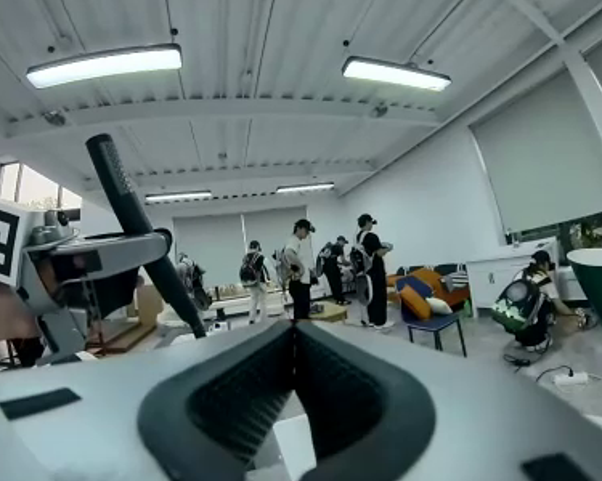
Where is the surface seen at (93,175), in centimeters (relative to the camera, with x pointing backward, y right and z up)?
(-315.0, -339.3, 94.2)

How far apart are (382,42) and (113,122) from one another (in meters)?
2.606

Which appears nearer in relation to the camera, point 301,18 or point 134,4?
point 134,4

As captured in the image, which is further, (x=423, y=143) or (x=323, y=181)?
(x=323, y=181)

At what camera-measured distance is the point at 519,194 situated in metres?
2.367

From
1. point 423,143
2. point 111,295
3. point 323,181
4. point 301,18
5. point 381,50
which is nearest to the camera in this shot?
point 111,295

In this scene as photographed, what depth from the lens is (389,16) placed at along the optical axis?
1.339m

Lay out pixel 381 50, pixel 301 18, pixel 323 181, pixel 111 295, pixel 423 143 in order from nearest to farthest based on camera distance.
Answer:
pixel 111 295 → pixel 301 18 → pixel 381 50 → pixel 423 143 → pixel 323 181

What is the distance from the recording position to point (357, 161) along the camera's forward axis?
444.2 centimetres

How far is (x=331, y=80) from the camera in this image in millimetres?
2081

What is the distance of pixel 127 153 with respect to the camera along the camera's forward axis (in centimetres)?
276.0

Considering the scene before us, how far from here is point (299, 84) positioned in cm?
207.9

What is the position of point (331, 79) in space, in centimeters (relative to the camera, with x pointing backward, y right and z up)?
(-206.6, 31.1, 158.4)

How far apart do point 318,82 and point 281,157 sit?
5.900 feet

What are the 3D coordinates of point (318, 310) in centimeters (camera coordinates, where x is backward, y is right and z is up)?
(-305.5, 22.0, -87.8)

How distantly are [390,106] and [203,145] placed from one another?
8.289 ft

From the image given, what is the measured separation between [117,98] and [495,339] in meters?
4.289

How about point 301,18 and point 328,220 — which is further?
point 328,220

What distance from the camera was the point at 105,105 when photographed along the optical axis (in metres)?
1.748

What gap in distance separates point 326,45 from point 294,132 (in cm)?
148.1

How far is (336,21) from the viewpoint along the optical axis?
1.368 metres

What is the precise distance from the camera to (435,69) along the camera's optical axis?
2.009m

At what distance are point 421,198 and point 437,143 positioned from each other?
3.104 feet
